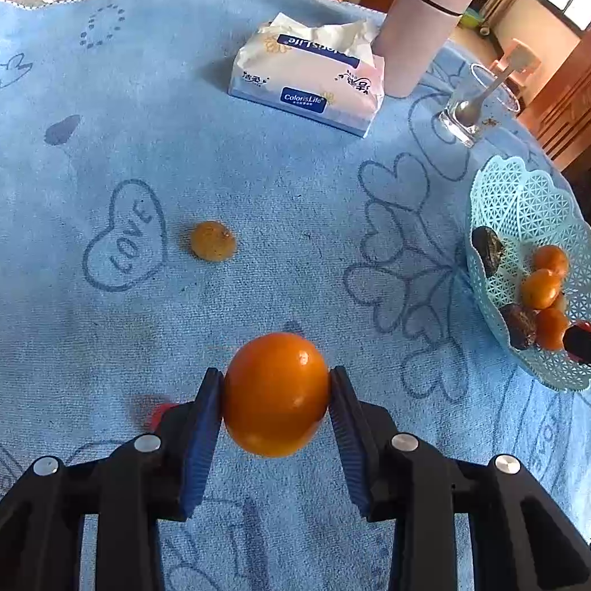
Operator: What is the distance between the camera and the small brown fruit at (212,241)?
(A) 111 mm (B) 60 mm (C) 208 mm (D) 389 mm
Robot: (C)
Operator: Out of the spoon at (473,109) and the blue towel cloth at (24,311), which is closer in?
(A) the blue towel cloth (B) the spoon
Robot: (A)
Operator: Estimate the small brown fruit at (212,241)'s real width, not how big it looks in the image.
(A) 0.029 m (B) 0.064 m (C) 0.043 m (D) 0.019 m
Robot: (A)
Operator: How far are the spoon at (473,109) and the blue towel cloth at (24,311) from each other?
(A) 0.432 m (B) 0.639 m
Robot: (A)
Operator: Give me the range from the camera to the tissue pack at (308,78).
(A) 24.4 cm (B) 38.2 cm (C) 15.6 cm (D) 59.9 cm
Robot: (A)
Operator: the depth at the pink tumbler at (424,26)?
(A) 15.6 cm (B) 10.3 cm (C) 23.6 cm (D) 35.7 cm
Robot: (C)
